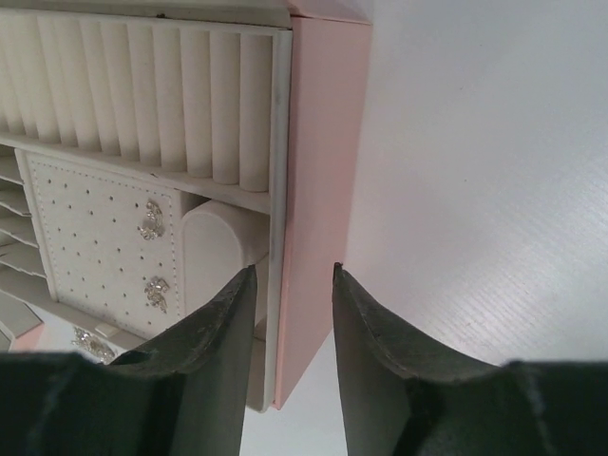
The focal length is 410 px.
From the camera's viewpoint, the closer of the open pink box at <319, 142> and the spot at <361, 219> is the open pink box at <319, 142>.
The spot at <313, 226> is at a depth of 0.18 meters.
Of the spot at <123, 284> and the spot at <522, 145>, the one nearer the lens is the spot at <522, 145>.
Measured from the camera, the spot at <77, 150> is 0.19 meters away.
